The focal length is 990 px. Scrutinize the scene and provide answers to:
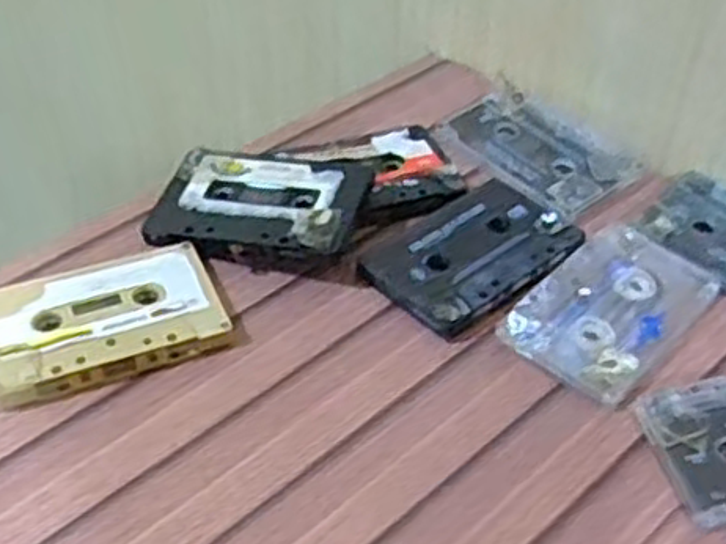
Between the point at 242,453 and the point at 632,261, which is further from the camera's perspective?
the point at 632,261

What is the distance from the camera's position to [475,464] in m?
0.395

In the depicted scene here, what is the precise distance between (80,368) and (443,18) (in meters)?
0.316

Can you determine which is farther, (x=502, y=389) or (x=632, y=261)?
(x=632, y=261)

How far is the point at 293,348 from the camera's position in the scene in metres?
0.437

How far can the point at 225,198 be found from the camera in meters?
0.491

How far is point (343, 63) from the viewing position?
27.74 inches

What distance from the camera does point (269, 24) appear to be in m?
0.741

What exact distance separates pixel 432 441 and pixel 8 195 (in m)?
1.030

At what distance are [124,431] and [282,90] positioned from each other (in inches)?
16.46

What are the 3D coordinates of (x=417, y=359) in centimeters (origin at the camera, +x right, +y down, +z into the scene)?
(2.4, 3.9, 43.5)

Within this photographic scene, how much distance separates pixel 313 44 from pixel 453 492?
42.0 cm

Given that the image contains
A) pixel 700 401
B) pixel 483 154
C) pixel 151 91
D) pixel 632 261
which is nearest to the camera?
pixel 700 401

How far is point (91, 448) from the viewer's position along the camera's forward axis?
39.9 centimetres

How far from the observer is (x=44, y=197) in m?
1.226

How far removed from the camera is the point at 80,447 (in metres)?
0.399

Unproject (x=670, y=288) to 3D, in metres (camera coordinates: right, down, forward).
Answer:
(0.146, 0.008, 0.460)

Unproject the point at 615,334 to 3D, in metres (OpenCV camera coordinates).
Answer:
(0.113, 0.028, 0.433)

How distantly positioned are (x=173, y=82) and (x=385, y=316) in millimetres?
488

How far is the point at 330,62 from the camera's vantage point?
2.341ft

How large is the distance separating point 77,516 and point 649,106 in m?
0.349

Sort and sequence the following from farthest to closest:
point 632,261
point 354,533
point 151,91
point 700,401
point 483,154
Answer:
point 151,91
point 483,154
point 632,261
point 700,401
point 354,533

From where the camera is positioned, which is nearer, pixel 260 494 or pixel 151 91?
pixel 260 494
